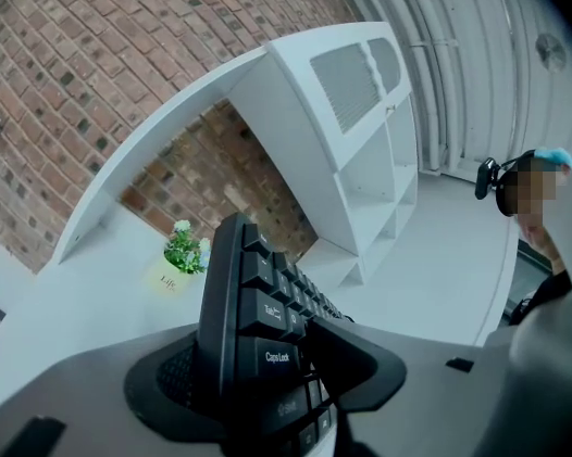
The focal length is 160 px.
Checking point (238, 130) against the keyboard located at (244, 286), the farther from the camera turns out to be point (238, 130).
